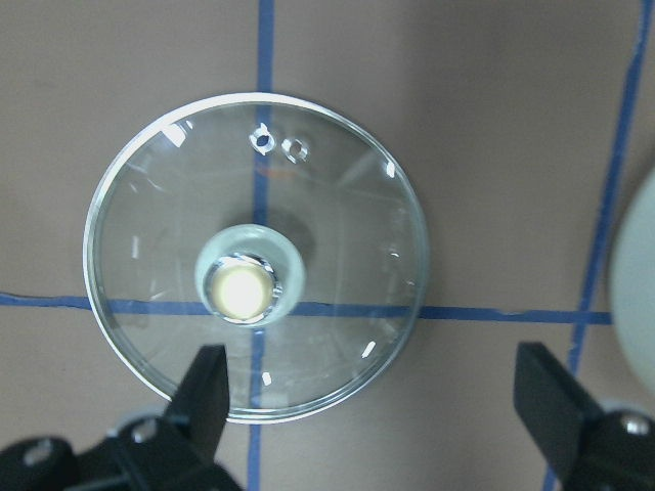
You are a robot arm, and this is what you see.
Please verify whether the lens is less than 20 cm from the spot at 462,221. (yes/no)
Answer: no
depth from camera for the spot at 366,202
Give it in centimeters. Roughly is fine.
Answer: Its depth is about 33 cm.
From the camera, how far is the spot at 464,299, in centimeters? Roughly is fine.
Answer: The depth is 35 cm.
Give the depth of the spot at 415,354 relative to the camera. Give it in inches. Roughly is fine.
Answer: Somewhere near 14 in.
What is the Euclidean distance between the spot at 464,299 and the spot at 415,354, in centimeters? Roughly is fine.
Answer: Around 6 cm.
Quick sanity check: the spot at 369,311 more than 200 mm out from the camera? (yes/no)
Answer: yes
